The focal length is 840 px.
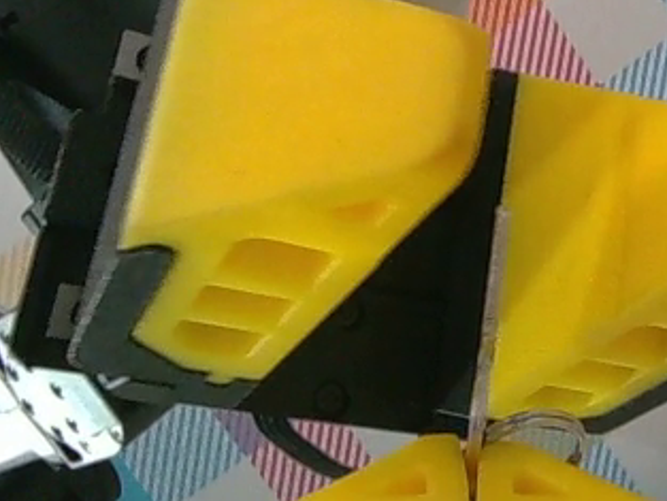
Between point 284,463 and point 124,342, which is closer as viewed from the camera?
point 124,342

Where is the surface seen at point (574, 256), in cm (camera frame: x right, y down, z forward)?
(3.2, 0.1, 10.8)

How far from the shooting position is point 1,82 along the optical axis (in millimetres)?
228

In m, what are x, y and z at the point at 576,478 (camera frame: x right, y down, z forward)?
(0.023, 0.022, 0.080)

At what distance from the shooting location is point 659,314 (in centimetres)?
9.7

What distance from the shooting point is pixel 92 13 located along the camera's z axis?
0.218 meters

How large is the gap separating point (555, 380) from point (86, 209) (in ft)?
0.281

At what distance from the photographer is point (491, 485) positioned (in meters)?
0.080

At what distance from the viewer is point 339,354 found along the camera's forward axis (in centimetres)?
14.7

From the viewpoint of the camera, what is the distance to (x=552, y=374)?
0.374 feet

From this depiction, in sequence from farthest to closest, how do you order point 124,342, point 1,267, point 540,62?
point 1,267
point 540,62
point 124,342

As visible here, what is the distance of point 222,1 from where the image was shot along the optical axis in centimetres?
8.5

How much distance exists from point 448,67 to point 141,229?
0.033 metres

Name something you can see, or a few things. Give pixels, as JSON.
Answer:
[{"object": "key", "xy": [484, 340]}]

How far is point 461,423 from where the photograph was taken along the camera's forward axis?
14.3 centimetres

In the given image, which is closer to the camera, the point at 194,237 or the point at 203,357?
the point at 194,237

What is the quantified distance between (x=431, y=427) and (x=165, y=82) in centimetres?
8.7

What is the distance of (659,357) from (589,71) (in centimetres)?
63.3
